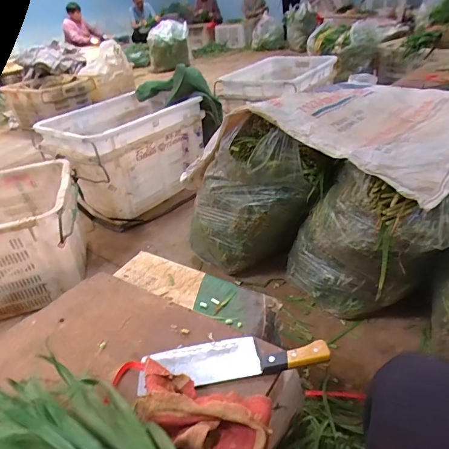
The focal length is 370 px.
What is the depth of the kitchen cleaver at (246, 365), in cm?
54.3
